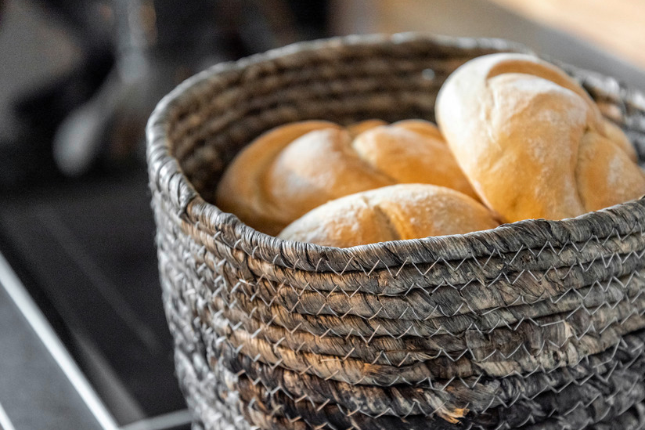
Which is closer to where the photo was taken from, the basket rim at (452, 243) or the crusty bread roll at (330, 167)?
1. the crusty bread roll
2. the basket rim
2.
